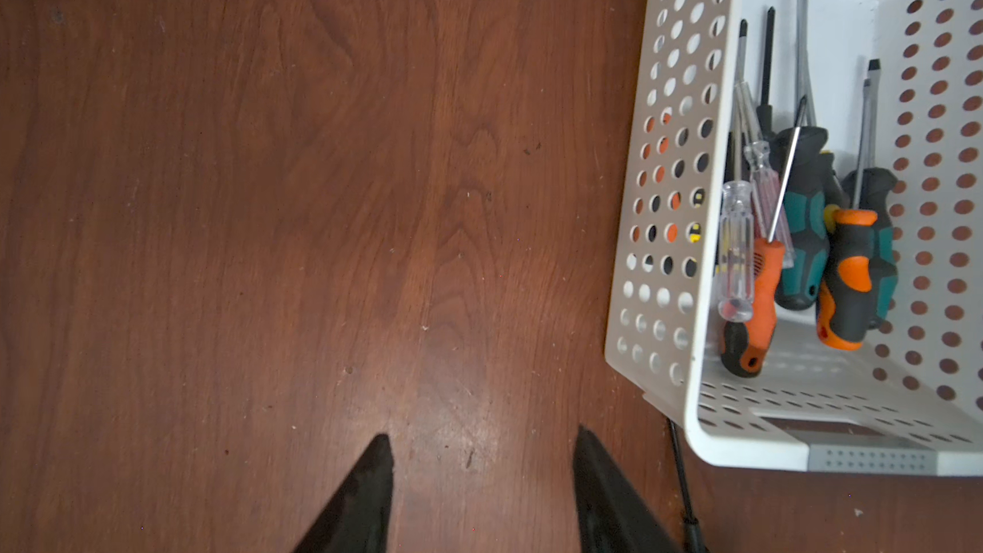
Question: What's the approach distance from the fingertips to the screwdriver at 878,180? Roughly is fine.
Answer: about 18 centimetres

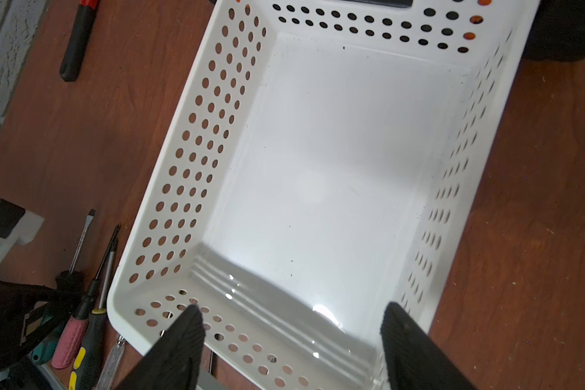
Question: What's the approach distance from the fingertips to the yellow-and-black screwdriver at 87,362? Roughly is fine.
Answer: about 11 centimetres

